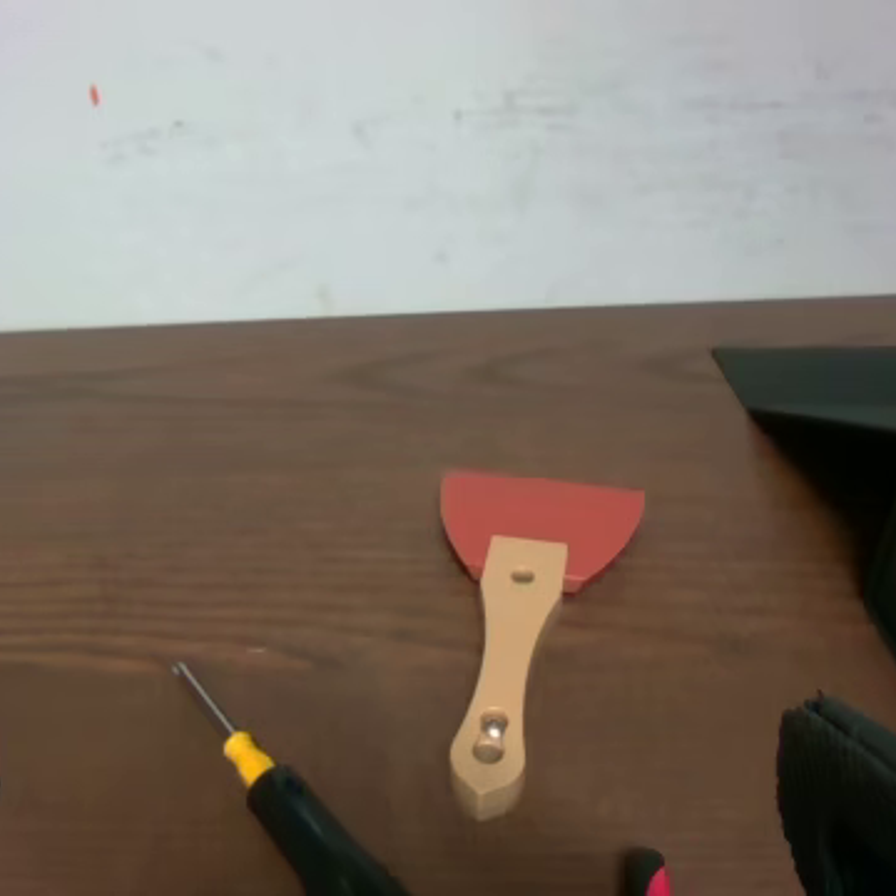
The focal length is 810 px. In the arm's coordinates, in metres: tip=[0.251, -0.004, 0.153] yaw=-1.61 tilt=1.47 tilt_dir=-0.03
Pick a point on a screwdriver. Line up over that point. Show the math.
Screwdriver: pixel (317, 854)
Spot straight below the gripper: below the image
Error right in the image: about -0.029 m
Error up in the image: about 0.078 m
Image right, in the arm's axes = (cos(yaw), sin(yaw)) = (cos(-1.61), sin(-1.61)) = (-0.039, -0.999)
Image up, in the arm's axes = (-sin(yaw), cos(yaw)) = (0.999, -0.039)
Move = error right * image right + error up * image up = -0.029 * (-0.039, -0.999) + 0.078 * (0.999, -0.039) = (0.079, 0.026) m
New position = tip + move = (0.251, -0.004) + (0.079, 0.026) = (0.330, 0.022) m
Length of the move = sqrt(0.079^2 + 0.026^2) = 0.083 m
Lined up to begin with (within 0.02 m)? 0.083 >= 0.02, so no
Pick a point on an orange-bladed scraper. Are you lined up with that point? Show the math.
Orange-bladed scraper: pixel (538, 531)
Spot straight below the gripper: below the image
Error right in the image: about 0.058 m
Error up in the image: about 0.227 m
Image right, in the arm's axes = (cos(yaw), sin(yaw)) = (cos(-1.61), sin(-1.61)) = (-0.039, -0.999)
Image up, in the arm's axes = (-sin(yaw), cos(yaw)) = (0.999, -0.039)
Move = error right * image right + error up * image up = 0.058 * (-0.039, -0.999) + 0.227 * (0.999, -0.039) = (0.225, -0.067) m
New position = tip + move = (0.251, -0.004) + (0.225, -0.067) = (0.476, -0.071) m
Length of the move = sqrt(0.225^2 + (-0.067)^2) = 0.235 m
Lined up (within 0.02 m)? 0.235 >= 0.02, so no
